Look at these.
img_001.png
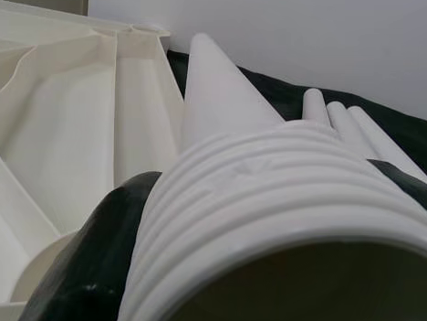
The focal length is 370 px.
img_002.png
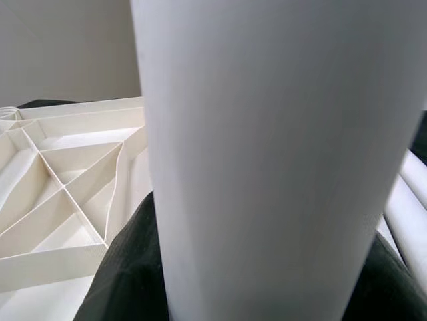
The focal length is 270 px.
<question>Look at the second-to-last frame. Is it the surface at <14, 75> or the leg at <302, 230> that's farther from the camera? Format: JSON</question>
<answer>{"answer": "surface at <14, 75>"}</answer>
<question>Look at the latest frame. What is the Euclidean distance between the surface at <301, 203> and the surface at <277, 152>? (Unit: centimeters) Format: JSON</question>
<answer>{"answer_cm": 1.2}</answer>
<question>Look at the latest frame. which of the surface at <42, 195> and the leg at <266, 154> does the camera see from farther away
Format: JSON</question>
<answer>{"answer": "surface at <42, 195>"}</answer>
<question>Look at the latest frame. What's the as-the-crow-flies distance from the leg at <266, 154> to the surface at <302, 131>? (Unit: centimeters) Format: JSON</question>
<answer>{"answer_cm": 0.7}</answer>
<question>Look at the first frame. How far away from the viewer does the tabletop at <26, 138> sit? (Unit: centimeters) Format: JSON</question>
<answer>{"answer_cm": 24.1}</answer>
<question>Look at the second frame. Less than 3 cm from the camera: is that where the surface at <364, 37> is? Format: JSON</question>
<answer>{"answer": false}</answer>
